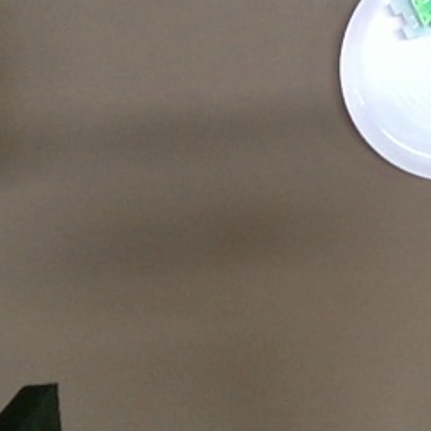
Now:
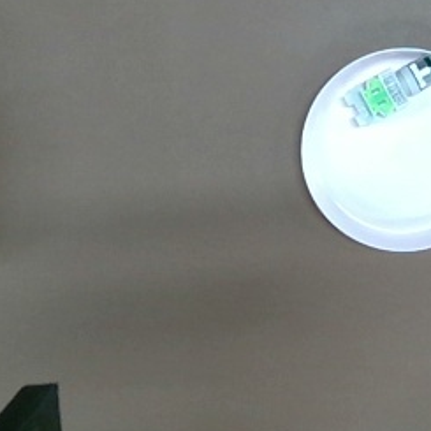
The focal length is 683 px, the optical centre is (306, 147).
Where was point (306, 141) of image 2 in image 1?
[346, 55]
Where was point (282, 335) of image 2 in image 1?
[315, 268]
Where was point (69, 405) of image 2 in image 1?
[88, 337]
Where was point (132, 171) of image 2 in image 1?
[150, 88]
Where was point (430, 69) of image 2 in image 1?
out of view
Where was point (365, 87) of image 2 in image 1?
out of view
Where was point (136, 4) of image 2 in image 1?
out of view
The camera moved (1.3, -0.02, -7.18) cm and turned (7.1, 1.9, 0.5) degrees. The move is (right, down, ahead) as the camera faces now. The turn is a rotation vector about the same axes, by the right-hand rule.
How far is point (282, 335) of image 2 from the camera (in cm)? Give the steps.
Match in image 1: (315, 268)
Lens distortion: small
Without the rotation = (315, 268) rotated by (-7.1, -1.9, -0.5) degrees = (294, 358)
Parallax in y = 358 - 335 = 23 px
Pixels from centre = 358 - 147 = 211 px
Depth = (focal length * move down - pixels from centre * move ahead) / parallax = (683 * (-0.02) - 211 * (-7.18)) / 23 = (-13.66 - (-1514.98)) / 23 = 1501.32 / 23 = 65.3 cm
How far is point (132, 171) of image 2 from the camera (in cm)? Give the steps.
Match in image 1: (150, 88)
Lens distortion: small
Without the rotation = (150, 88) rotated by (-7.1, -1.9, -0.5) degrees = (126, 174)
Parallax in x = 126 - 132 = -6 px, too small to triangulate
Estimated depth ~ 64.5 cm
